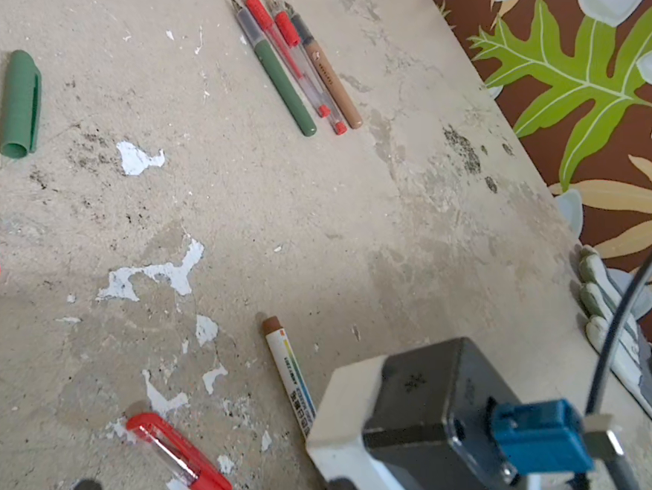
- Which object, the surface at (227, 56) or the surface at (628, 272), has more distance to the camera? Format: JSON
- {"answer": "surface at (628, 272)"}
- Which object, the surface at (401, 273) or the surface at (24, 427), has more distance to the camera? Format: JSON
- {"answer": "surface at (401, 273)"}
- Which object, the surface at (91, 216) or the surface at (50, 357), has more distance to the camera? Format: JSON
- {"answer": "surface at (91, 216)"}
- Taking 9.5 cm as the threshold, is the surface at (97, 419) beyond it from the camera? Format: JSON
- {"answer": true}
- Checking: how far is the surface at (628, 272) from the surface at (401, 273)? (in centimetres) Format: JSON
- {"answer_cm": 44.0}
- Estimate how far the surface at (97, 419) lies from the surface at (24, 427) in the physical scene. (in centimetres) Format: JSON
- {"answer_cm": 2.9}
